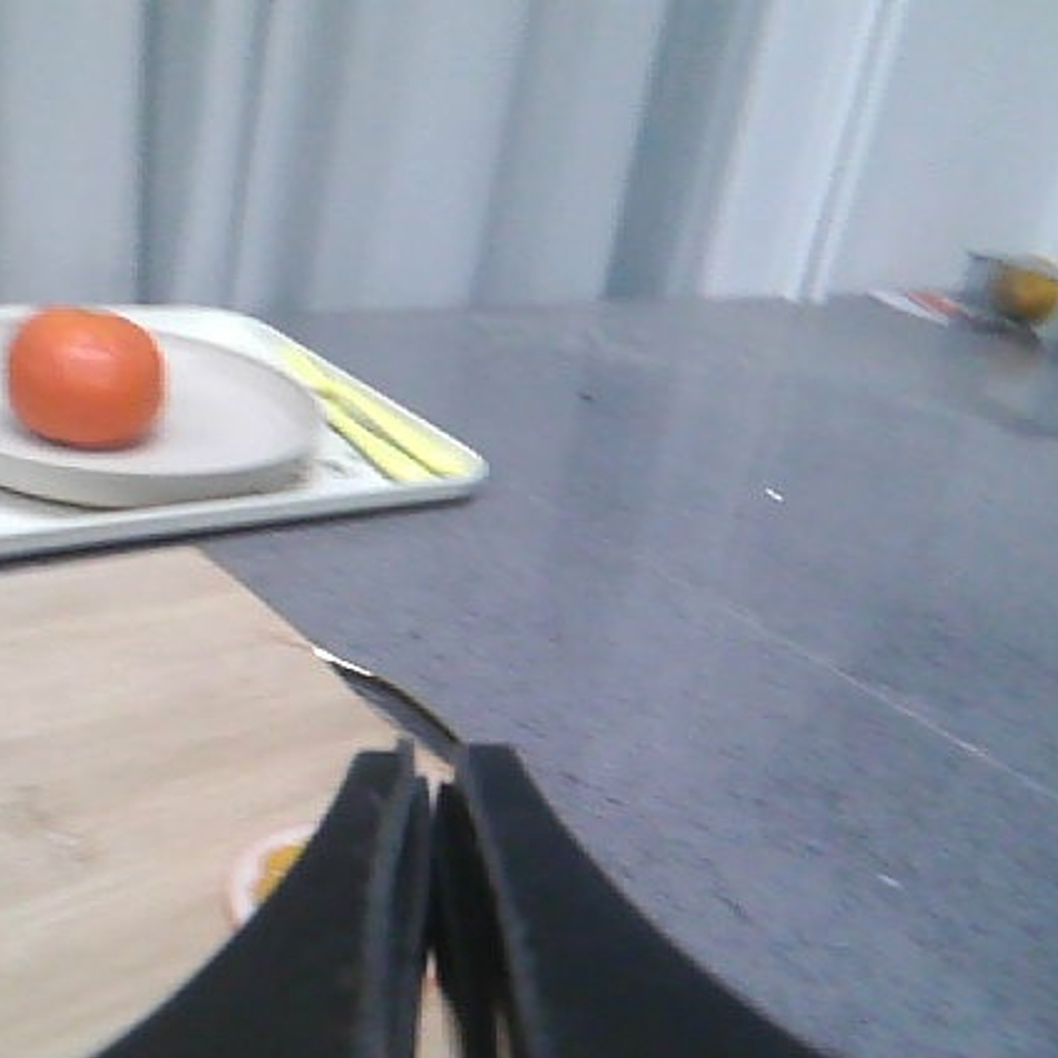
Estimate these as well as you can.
the orange at (88, 375) grip opening: 67 mm
nearer of the orange at (88, 375) and the plate at (238, 430): the orange
